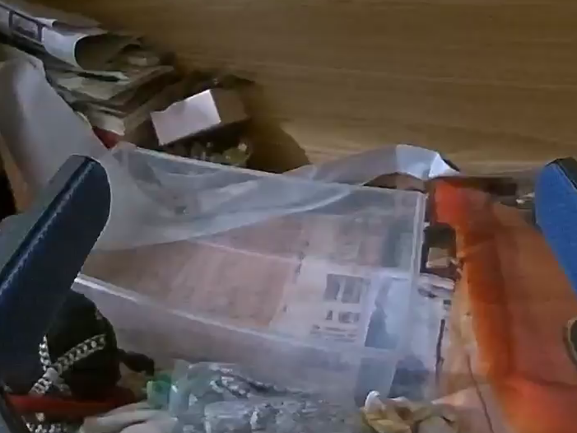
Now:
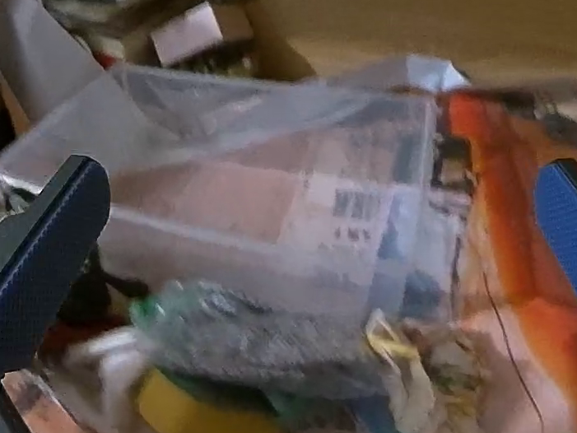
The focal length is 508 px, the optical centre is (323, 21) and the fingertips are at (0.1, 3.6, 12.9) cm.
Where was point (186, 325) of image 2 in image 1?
[200, 403]
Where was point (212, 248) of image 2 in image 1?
[210, 327]
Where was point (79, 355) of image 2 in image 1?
[96, 426]
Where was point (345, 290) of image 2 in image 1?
[336, 369]
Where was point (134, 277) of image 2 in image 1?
[137, 351]
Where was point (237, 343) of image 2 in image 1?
[248, 420]
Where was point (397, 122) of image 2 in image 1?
[385, 208]
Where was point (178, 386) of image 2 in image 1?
out of view
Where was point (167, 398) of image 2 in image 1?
out of view
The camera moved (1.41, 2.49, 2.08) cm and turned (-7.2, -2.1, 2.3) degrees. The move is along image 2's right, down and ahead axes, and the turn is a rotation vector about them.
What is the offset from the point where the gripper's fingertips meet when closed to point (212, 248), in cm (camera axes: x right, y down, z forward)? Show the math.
In image 1: (210, 327)
Lens distortion: too large to triangulate
Depth ≈ 23.0 cm
Right of the camera ≈ -5.5 cm
Down from the camera ≈ 11.3 cm
Offset = (right, down, depth) − fingertips = (-5.5, 11.3, 23.0) − (0.1, 3.6, 12.9) = (-5.6, 7.7, 10.1) cm
Would closing now pinch that exact spot? no
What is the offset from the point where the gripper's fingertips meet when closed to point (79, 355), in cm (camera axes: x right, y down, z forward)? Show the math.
In image 1: (96, 426)
Lens distortion: too large to triangulate
Depth ≈ 17.8 cm
Right of the camera ≈ -11.3 cm
Down from the camera ≈ 15.5 cm
Offset = (right, down, depth) − fingertips = (-11.3, 15.5, 17.8) − (0.1, 3.6, 12.9) = (-11.4, 11.9, 4.9) cm
Would closing now pinch that exact spot? no
